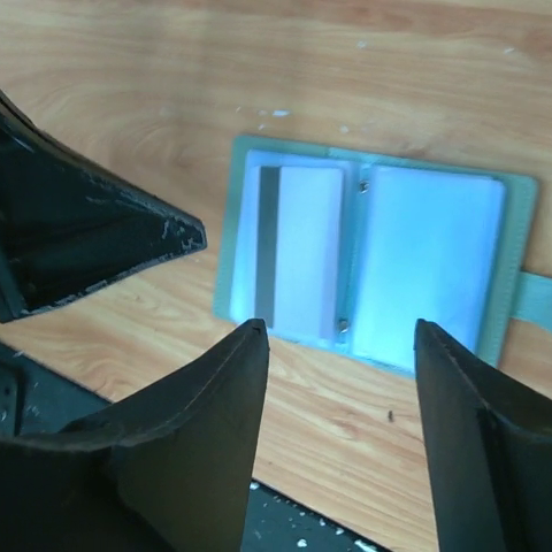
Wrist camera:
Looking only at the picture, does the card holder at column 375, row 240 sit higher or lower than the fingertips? Higher
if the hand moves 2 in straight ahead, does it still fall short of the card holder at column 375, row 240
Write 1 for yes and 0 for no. 1
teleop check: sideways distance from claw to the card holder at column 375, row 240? Right by 22 mm
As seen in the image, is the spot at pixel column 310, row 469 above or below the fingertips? Below
